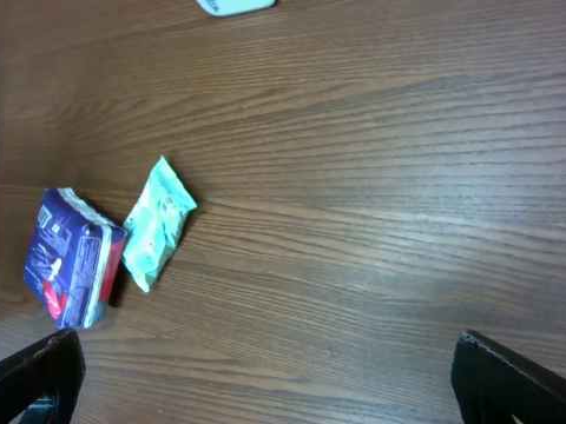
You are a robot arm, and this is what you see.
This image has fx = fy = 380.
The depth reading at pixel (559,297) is 28.9 cm.
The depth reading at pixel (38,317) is 52.4 cm.
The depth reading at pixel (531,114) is 30.5 cm.
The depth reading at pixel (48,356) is 7.9 cm.
